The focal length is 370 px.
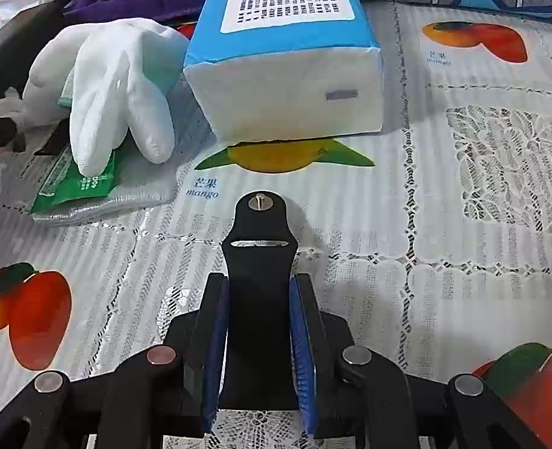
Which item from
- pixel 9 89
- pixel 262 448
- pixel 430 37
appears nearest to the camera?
pixel 262 448

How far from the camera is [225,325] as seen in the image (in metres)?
0.096

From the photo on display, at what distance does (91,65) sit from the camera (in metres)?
0.179

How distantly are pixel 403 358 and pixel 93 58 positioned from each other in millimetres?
215

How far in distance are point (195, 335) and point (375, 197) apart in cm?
10.9

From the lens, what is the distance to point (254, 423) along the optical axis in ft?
0.396

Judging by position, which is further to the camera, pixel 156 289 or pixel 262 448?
pixel 156 289

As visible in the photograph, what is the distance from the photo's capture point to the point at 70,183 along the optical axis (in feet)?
0.593

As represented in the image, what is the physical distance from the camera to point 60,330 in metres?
0.149

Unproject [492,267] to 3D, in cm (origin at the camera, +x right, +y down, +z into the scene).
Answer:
(9.0, 2.0, 13.4)

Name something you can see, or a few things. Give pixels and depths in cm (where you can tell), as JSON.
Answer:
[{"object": "black strap", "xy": [259, 263], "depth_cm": 12.0}, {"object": "green packet", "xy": [78, 182]}, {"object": "blue tissue pack", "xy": [287, 41], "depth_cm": 14.4}]

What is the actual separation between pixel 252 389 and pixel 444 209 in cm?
11.0

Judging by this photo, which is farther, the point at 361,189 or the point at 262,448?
the point at 361,189

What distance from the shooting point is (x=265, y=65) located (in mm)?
148

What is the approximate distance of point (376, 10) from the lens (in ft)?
0.814

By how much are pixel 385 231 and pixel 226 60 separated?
3.91 inches

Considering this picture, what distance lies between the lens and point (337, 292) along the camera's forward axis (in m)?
0.142

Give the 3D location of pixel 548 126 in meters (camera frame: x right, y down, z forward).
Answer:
(0.159, -0.052, 0.166)
